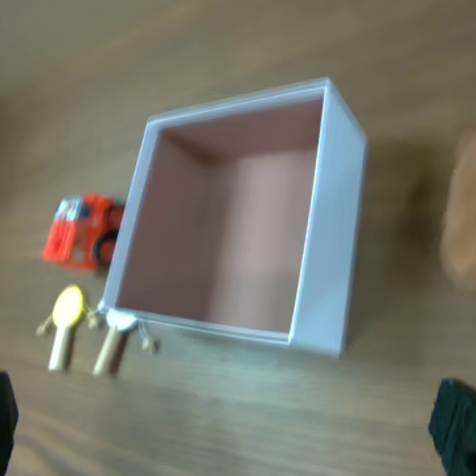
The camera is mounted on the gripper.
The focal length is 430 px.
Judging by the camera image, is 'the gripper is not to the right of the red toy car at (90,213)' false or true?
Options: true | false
false
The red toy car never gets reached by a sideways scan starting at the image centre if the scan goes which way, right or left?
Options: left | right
right
